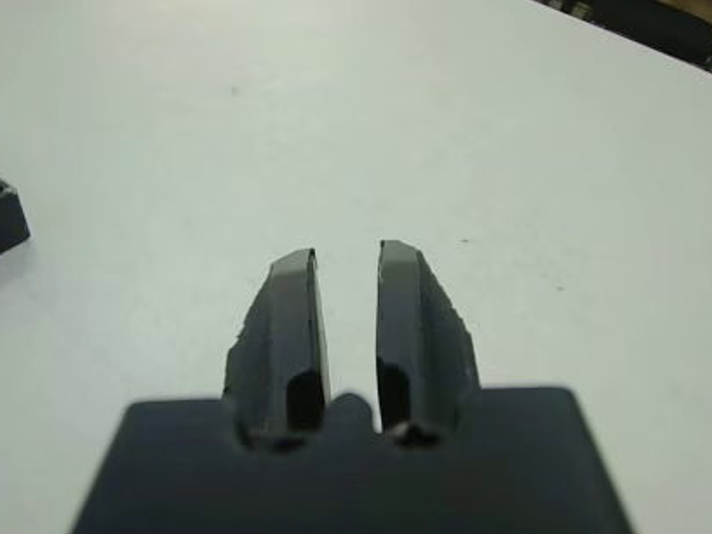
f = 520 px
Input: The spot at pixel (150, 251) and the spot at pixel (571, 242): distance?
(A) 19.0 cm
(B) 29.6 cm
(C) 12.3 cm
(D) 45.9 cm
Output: A
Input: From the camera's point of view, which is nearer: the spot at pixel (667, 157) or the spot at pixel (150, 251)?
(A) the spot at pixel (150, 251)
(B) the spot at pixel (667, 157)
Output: A
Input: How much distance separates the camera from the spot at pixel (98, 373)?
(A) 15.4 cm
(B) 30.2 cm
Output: A
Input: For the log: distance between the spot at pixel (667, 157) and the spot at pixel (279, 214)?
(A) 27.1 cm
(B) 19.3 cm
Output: A
